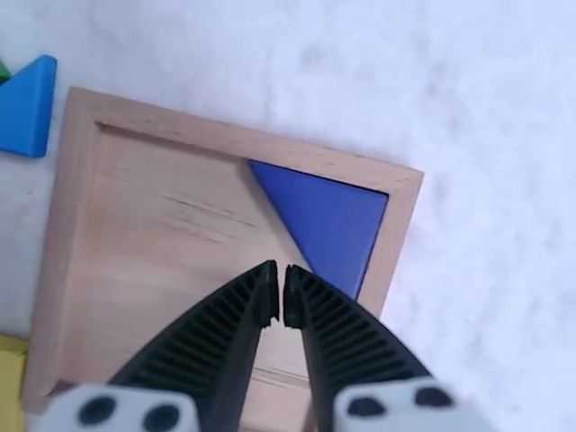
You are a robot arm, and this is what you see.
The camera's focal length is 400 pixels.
Work out how far the square wooden tray near (225, 142) is from the camera's viewpoint. Measure in centimeters. Answer: 13.5
distance camera the spot at pixel (363, 58)
Measure in centimeters. Answer: 13.6
How far does the camera sit from the spot at pixel (460, 229) in centimeters? Answer: 14.5
farther from camera: the spot at pixel (14, 353) or the spot at pixel (243, 337)? Answer: spot at pixel (14, 353)
